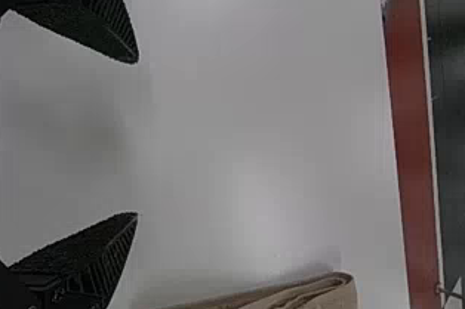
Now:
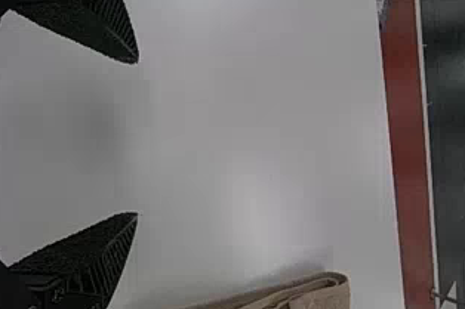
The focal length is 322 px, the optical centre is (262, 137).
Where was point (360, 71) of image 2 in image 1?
[365, 63]
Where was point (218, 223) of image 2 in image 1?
[217, 223]
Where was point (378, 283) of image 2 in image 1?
[384, 281]
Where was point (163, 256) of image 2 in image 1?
[159, 258]
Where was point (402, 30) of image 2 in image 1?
[406, 23]
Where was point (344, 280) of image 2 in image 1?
[350, 279]
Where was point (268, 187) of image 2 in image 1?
[270, 184]
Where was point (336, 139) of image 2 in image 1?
[341, 134]
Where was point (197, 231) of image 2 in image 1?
[195, 231]
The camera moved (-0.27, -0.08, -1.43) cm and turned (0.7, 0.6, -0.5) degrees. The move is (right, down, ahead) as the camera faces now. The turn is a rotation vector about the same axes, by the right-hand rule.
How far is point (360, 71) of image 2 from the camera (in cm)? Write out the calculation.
Match in image 1: (365, 63)
Lens distortion: small
Corrected for the turn = (365, 63) rotated by (-0.7, -0.6, 0.5) degrees = (362, 68)
Disparity in y = 68 - 71 = -3 px, too small to triangulate
Depth ~ 45.7 cm
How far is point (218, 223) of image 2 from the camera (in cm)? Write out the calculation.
Match in image 1: (217, 223)
Lens distortion: small
Corrected for the turn = (217, 223) rotated by (-0.7, -0.6, 0.5) degrees = (213, 227)
Disparity in x = 213 - 218 = -5 px, too small to triangulate
Depth ~ 29.3 cm
